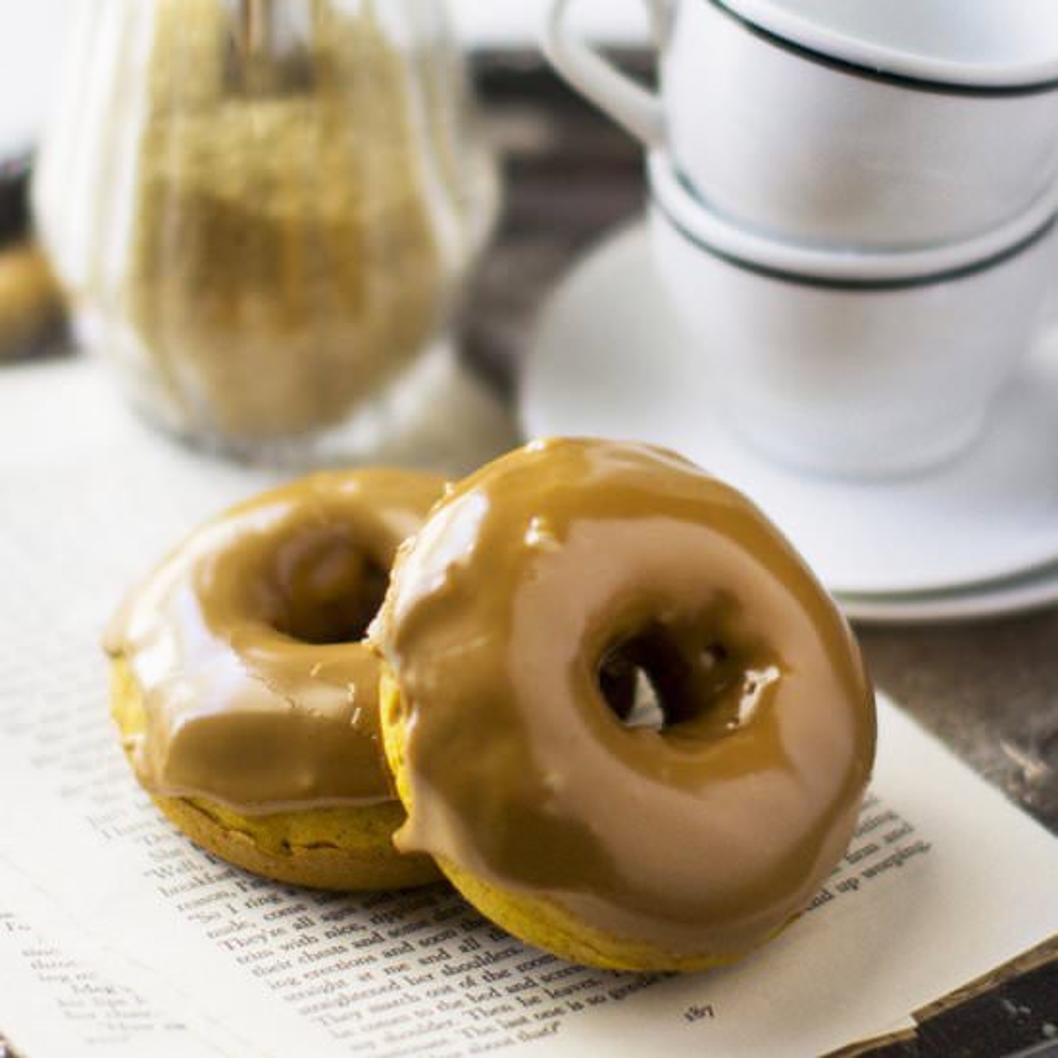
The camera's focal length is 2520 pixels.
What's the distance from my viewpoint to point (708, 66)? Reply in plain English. Maybe 435 millimeters.
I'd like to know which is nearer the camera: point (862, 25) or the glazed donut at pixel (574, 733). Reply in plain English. Closer: the glazed donut at pixel (574, 733)
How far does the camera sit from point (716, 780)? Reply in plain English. It's 358 millimeters away.
